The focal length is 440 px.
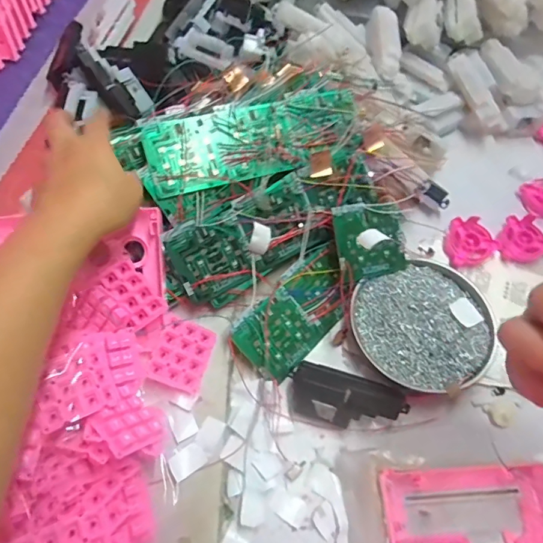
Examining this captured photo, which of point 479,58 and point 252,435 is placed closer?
point 252,435

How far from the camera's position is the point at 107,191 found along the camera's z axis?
315mm

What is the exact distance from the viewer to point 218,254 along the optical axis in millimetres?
410

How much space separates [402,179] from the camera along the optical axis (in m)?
0.468

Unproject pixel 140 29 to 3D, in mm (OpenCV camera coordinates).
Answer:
(-167, -308, 557)

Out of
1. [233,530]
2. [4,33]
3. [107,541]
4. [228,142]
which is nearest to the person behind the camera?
[107,541]

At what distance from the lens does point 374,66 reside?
54.6cm

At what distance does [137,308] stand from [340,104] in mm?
283

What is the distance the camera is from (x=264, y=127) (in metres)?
0.431

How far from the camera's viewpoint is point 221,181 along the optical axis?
1.367 ft

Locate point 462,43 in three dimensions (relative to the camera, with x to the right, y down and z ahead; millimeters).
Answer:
(245, -292, 563)

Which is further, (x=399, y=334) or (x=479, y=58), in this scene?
(x=479, y=58)

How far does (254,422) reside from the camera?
15.34 inches

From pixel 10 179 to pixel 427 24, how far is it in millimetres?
529

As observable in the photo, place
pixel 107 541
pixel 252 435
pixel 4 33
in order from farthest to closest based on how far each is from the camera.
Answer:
pixel 4 33 > pixel 252 435 > pixel 107 541

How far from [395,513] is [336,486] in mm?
55

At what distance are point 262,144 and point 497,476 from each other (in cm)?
35.3

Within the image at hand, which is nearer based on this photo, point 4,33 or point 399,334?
point 399,334

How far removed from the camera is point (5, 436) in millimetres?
221

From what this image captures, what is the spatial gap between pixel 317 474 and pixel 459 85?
0.487m

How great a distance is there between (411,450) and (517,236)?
261mm

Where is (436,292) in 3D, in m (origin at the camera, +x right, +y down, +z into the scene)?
(0.164, 0.021, 0.436)

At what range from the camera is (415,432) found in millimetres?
407
